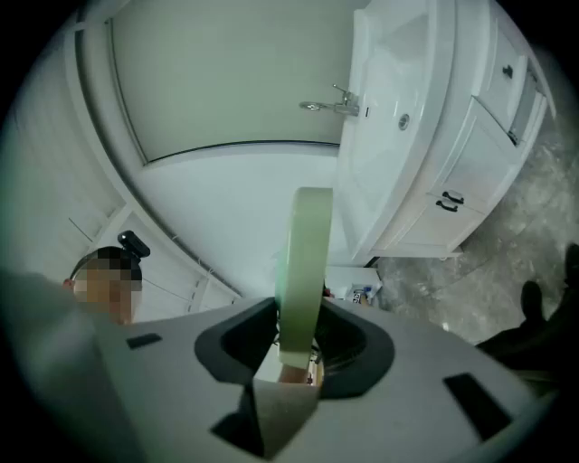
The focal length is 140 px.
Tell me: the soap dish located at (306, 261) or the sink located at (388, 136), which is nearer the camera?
soap dish
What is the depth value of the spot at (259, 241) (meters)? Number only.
1.472
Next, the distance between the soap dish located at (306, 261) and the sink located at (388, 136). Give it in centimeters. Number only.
70.1
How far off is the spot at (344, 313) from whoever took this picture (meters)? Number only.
0.071
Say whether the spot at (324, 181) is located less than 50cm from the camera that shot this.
Nope
